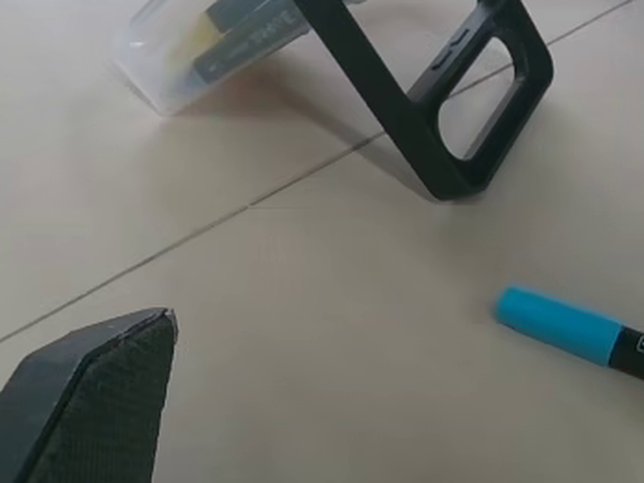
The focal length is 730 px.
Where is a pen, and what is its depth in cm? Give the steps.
Location: (582, 332)
Edge pixels: (592, 359), (608, 316)
Span in the image = sqrt((608 - 592)**2 + (359 - 316)**2) = 46 px
True span ~ 1.3 cm
Depth = focal length * true span / span in the image = 730 * 1.3 / 46 = 20.6 cm
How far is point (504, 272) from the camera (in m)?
0.21
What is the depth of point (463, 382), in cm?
19.0
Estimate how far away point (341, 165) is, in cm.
25.5
